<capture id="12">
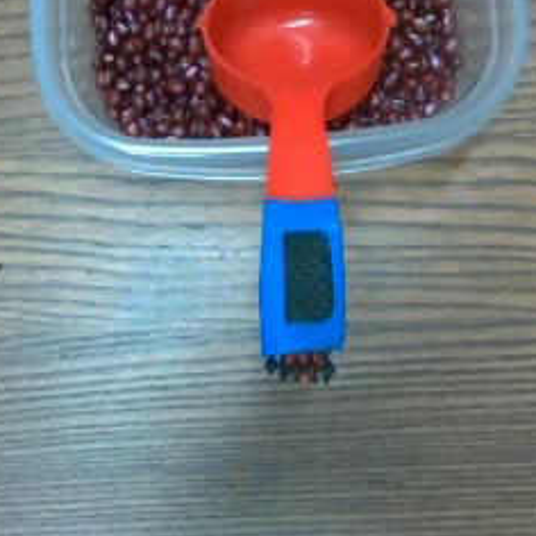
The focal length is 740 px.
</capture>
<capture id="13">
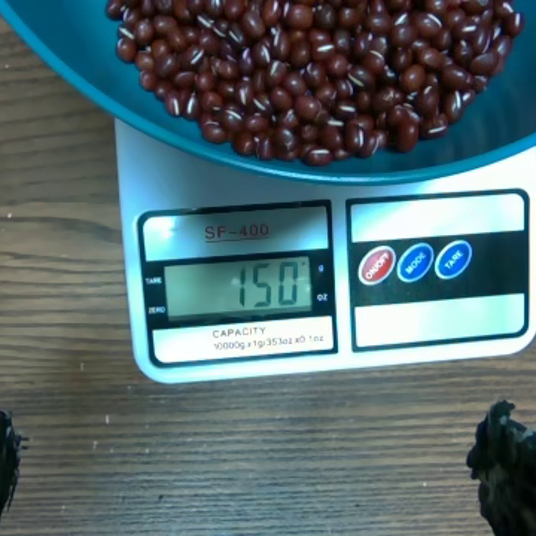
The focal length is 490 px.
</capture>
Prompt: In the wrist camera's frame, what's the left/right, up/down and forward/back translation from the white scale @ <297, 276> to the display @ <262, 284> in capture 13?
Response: Left by 12 millimetres, down by 3 millimetres, back by 0 millimetres.

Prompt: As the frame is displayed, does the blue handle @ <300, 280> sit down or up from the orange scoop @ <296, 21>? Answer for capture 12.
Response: Down.

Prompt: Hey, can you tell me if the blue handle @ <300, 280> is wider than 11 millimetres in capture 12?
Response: Yes.

